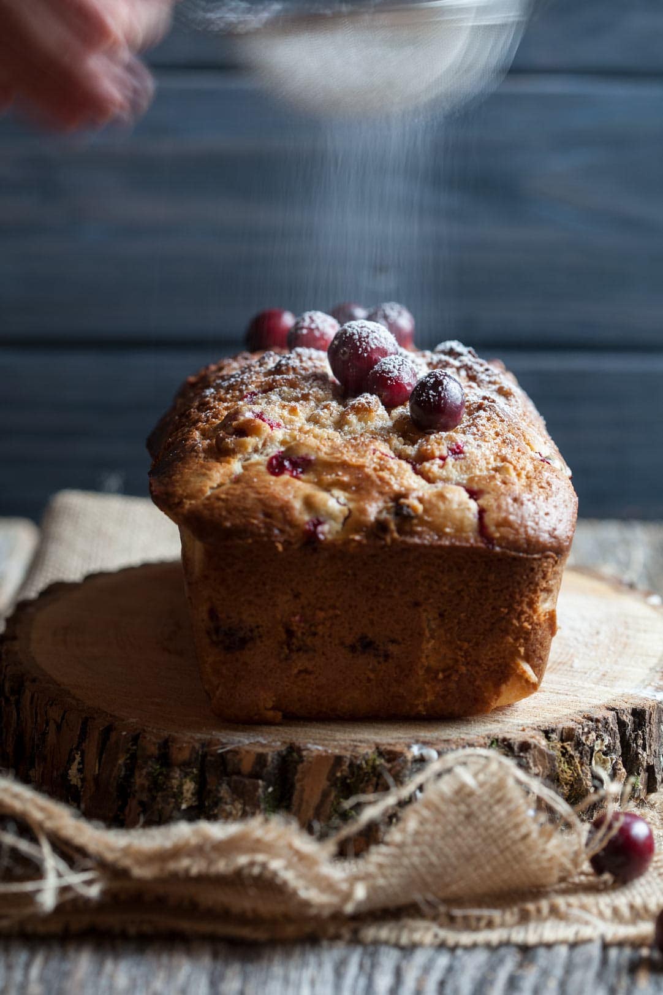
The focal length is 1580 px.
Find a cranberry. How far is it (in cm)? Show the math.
Pixel: (359, 352)
Edges: (339, 379), (380, 324)
Size in pixels = √((380 − 339)² + (379 − 324)²) = 69 px
True size ≈ 1.9 cm
Depth = focal length × true size ÷ size in pixels = 1580 × 1.9 ÷ 69 = 43.5 cm
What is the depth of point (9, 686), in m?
0.441
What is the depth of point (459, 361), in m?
0.472
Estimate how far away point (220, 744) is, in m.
0.403
